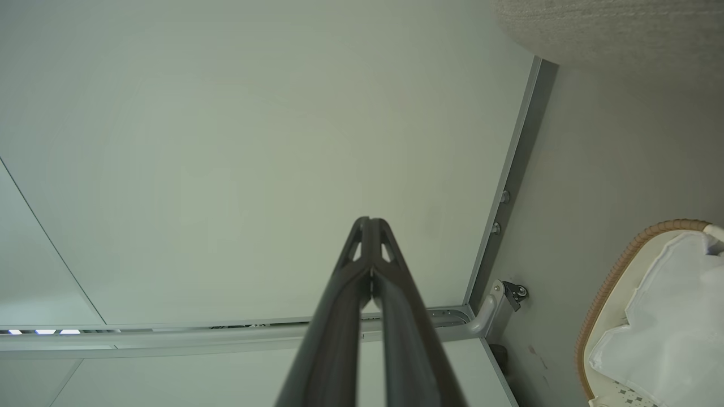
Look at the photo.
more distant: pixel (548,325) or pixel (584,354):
pixel (548,325)
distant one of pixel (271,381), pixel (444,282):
pixel (444,282)
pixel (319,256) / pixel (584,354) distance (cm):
59.3
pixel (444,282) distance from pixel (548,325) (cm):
29.6
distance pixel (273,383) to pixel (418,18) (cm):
88.8
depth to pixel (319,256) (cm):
77.7
